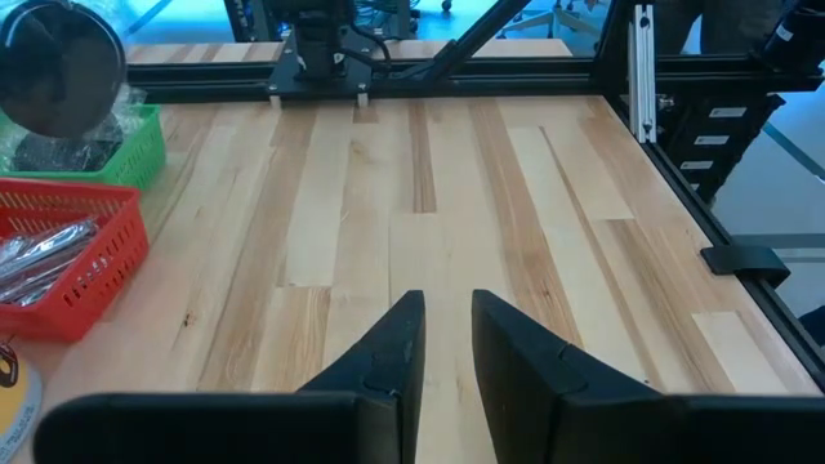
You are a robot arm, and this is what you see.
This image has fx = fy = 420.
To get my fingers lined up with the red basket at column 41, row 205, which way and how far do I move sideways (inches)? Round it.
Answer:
left 12 inches
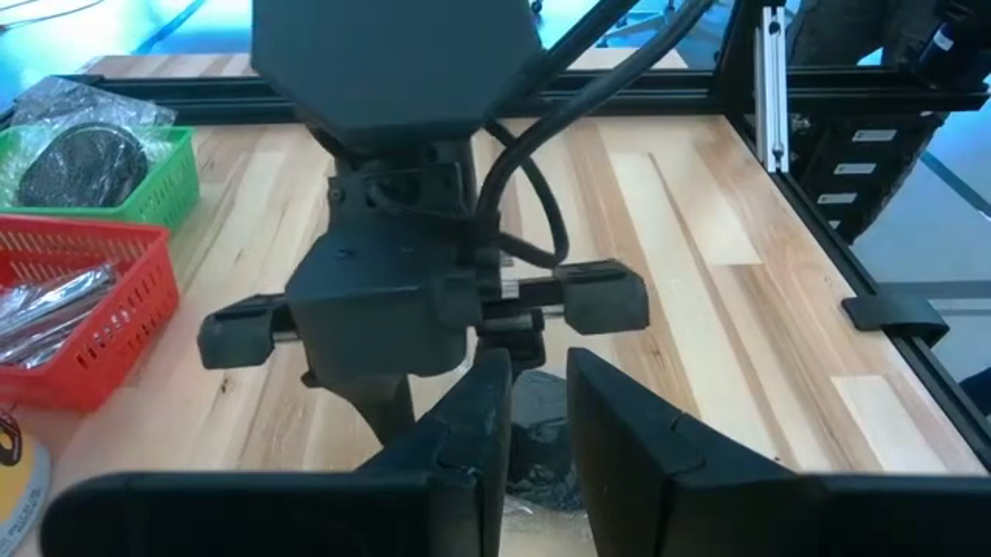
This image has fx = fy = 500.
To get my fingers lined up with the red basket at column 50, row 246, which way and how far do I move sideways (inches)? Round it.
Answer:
left 12 inches
